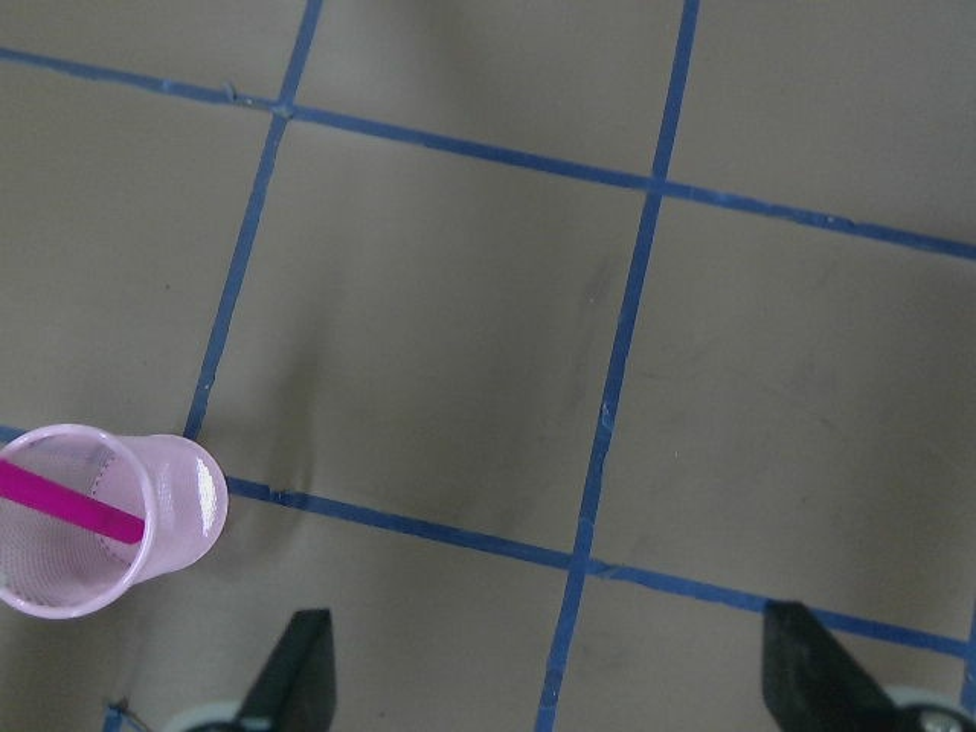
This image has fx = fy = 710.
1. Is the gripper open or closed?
The gripper is open.
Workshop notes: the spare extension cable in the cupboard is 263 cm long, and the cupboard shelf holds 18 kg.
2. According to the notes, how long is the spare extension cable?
The spare extension cable is 263 cm long.
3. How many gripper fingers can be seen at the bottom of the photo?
Two gripper fingers can be seen.
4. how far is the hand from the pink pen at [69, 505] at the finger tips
29.0 centimeters
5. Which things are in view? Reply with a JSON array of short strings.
["light pink cup", "magenta stick", "tiled surface with blue lines", "gripper fingers"]
